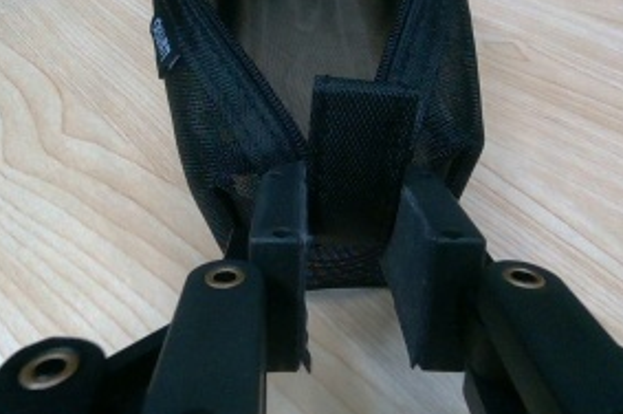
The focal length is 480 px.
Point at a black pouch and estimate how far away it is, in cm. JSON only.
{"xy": [311, 29], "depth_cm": 23.0}
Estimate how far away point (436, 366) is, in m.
0.082
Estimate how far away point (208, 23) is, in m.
0.104
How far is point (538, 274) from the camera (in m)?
0.071
